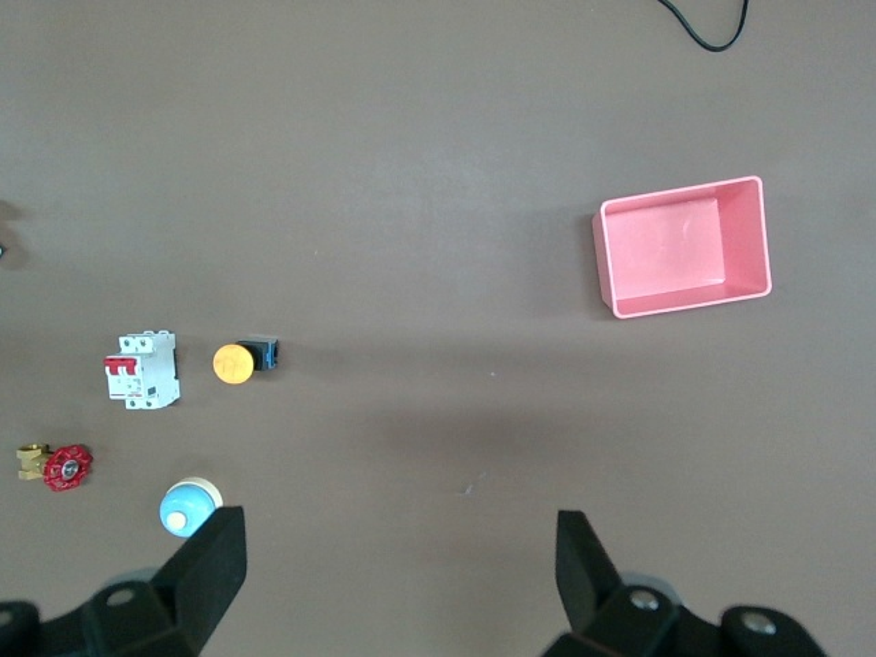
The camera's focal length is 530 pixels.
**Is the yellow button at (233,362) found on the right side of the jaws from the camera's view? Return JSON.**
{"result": false}

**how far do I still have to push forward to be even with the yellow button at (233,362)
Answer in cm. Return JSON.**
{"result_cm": 34.6}

